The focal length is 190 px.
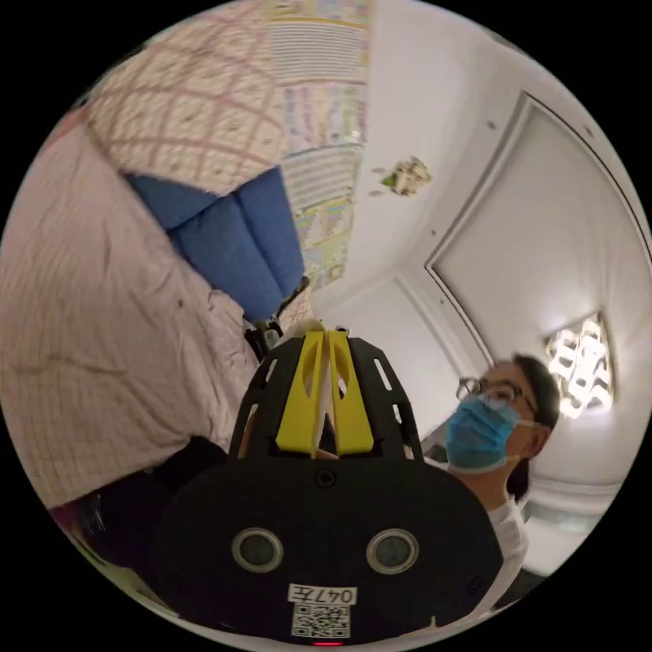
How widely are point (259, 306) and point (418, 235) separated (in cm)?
363.7

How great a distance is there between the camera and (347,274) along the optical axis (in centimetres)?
371.3

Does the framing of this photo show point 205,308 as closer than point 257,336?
Yes

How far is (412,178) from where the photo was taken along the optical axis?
6.561ft

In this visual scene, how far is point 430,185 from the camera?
2243mm

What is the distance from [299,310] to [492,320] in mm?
3444

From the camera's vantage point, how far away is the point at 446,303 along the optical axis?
11.714 feet

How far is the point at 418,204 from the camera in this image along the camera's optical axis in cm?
264.4

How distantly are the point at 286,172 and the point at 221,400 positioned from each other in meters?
1.922

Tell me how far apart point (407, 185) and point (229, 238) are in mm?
2540

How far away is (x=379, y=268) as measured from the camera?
13.651ft

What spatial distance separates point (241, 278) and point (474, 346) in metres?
4.220

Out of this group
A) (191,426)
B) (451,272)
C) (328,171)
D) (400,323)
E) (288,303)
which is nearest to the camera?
(191,426)

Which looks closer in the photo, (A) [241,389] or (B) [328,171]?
(A) [241,389]

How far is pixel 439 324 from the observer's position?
3.753m

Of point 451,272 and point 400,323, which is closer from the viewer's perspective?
point 451,272

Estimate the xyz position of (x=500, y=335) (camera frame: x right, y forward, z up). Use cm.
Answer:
(318.6, 269.2, -4.8)

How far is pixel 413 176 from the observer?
197.2cm

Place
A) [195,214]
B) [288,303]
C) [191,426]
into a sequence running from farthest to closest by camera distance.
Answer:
[288,303], [195,214], [191,426]

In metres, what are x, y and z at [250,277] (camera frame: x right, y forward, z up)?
(-0.627, 1.400, 0.442)

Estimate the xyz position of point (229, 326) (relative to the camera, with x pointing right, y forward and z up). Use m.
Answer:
(-0.736, 1.299, 0.051)

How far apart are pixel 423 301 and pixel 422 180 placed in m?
2.517

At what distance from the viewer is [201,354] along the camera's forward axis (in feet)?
2.396
